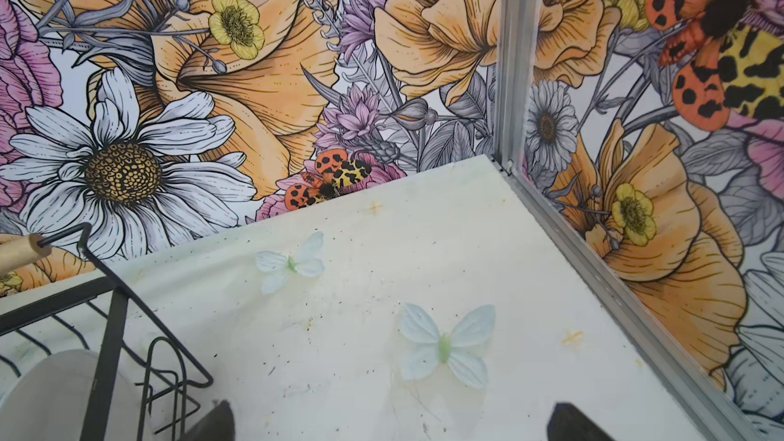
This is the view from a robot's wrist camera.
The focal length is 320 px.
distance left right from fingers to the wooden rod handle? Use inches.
Roughly 10.6 in to the left.
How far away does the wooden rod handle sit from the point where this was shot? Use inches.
About 9.0 in from the camera.
